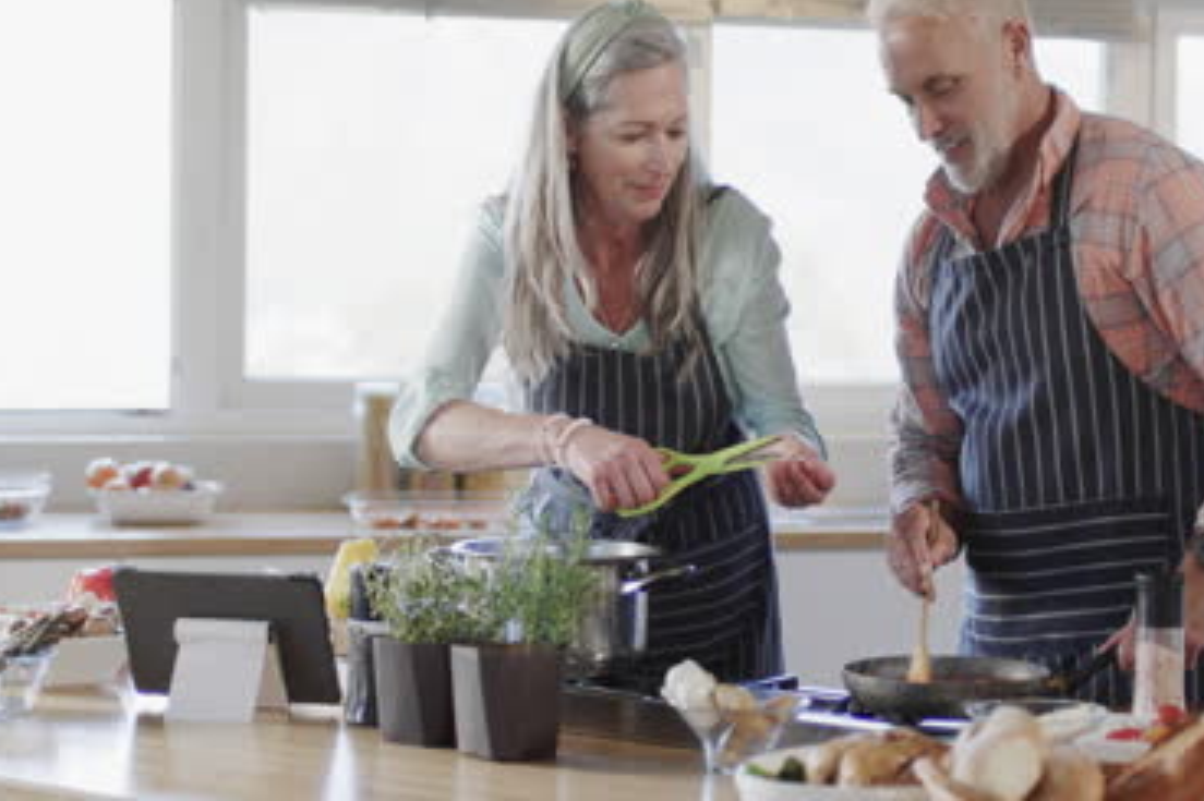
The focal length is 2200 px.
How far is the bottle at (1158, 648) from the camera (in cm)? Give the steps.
Endpoints: (1150, 573), (1150, 723)
Actual span ≈ 14.7 cm
Span in the image = 723 - 573 = 150 px
Distance = focal length * actual span / span in the image = 2200 * 14.7 / 150 = 215.6 cm
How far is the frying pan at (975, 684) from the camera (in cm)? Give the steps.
Endpoints: (842, 672), (1109, 665)
Actual span ≈ 26.4 cm
Span in the image = sqrt((1109 - 842)^2 + (672 - 665)^2) = 267 px
Distance = focal length * actual span / span in the image = 2200 * 26.4 / 267 = 217.5 cm
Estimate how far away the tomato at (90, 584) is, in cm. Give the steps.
Endpoints: (71, 584), (114, 584)
Actual span ≈ 5.3 cm
Span in the image = 114 - 71 = 43 px
Distance = focal length * actual span / span in the image = 2200 * 5.3 / 43 = 271.2 cm
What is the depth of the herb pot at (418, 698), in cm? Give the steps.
Endpoints: (414, 642), (414, 746)
Actual span ≈ 10.4 cm
Span in the image = 746 - 642 = 104 px
Distance = focal length * actual span / span in the image = 2200 * 10.4 / 104 = 220.0 cm
